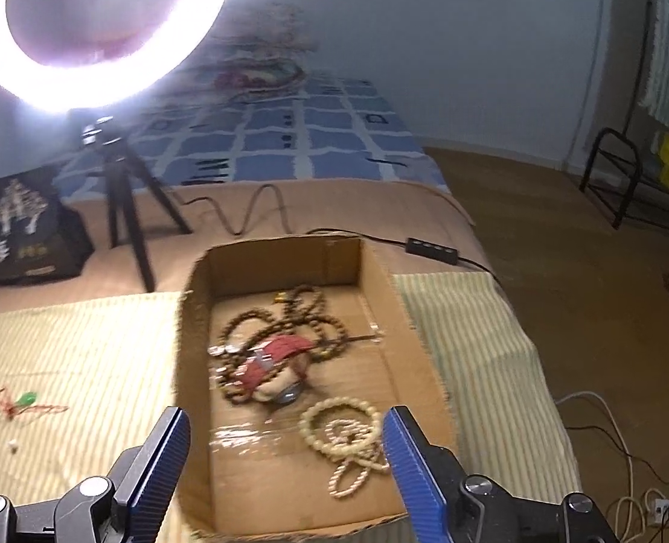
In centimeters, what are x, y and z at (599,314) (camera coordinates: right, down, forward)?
(79.4, 9.5, 89.3)

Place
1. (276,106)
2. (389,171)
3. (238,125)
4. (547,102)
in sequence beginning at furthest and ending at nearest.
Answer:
(547,102), (276,106), (238,125), (389,171)

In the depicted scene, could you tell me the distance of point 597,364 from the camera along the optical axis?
0.750 metres

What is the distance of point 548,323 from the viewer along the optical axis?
847 mm

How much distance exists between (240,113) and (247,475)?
96.1 centimetres

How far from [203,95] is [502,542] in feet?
3.988

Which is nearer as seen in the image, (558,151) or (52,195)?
(52,195)

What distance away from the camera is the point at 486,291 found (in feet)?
1.346

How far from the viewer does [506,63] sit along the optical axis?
55.54 inches

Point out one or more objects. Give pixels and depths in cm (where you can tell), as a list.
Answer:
- green stone [26, 401]: 25.3 cm
- dark printed bag [14, 229]: 35.2 cm
- tripod [125, 205]: 36.2 cm
- red band [288, 347]
- striped yellow cloth [53, 350]: 30.5 cm
- shallow cardboard box [406, 338]: 29.1 cm

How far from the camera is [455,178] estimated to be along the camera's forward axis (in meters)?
1.439

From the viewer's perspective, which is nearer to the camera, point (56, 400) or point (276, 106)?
point (56, 400)

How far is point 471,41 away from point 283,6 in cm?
91.4

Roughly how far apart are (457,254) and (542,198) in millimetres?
1266

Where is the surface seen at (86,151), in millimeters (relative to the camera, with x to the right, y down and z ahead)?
(-652, -350, 809)

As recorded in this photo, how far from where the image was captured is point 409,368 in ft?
0.936

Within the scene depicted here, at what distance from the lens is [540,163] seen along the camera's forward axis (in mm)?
1736

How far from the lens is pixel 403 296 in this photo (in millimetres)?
392
